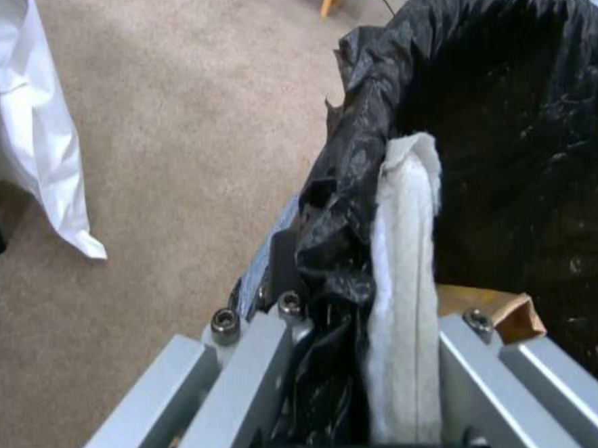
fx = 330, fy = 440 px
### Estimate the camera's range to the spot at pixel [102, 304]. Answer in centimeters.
roughly 49.9 cm

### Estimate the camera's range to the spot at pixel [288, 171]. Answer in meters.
roughly 0.810 m

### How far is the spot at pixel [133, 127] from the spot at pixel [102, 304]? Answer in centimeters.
roughly 33.7 cm

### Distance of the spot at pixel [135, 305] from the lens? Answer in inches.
roughly 20.3 in

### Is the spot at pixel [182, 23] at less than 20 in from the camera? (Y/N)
N

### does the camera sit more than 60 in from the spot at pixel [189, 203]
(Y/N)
N

